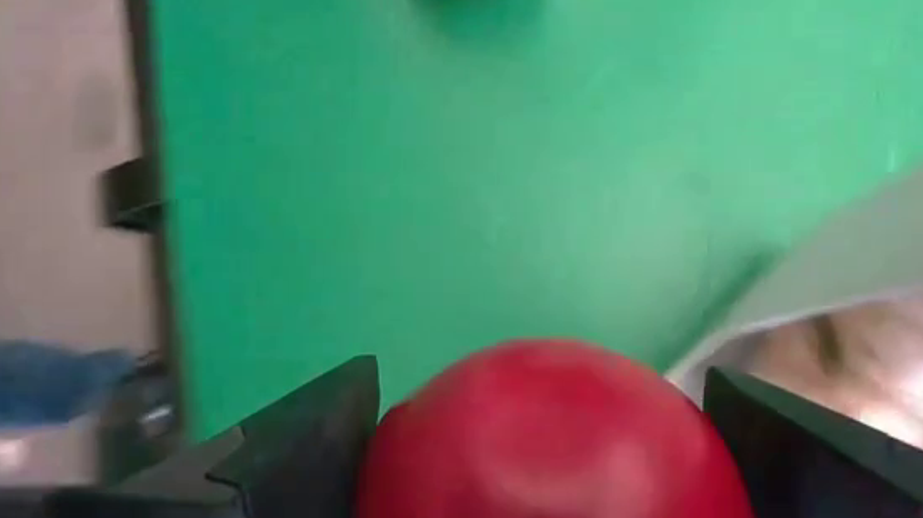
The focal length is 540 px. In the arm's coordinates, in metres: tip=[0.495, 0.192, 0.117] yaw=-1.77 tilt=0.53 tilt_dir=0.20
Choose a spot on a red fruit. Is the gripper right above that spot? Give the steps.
Red fruit: pixel (550, 475)
Where the gripper would land: (550, 382)
Offset right in the picture ≈ 0.006 m
Offset up in the picture ≈ -0.009 m
Picture right, in the arm's axes = (cos(yaw), sin(yaw)) = (cos(-1.77), sin(-1.77)) = (-0.198, -0.980)
Picture up, in the arm's axes = (-sin(yaw), cos(yaw)) = (0.980, -0.198)
Move = offset right × picture right + offset up × picture up = 0.006 × (-0.198, -0.980) + (-0.009) × (0.980, -0.198) = (-0.010, -0.004) m
Target = tip + move = (0.495, 0.192) + (-0.010, -0.004) = (0.485, 0.188) m
Length of the move = √((-0.010)² + (-0.004)²) = 0.011 m
Lined up (within 0.02 m)? 0.011 < 0.02, so yes
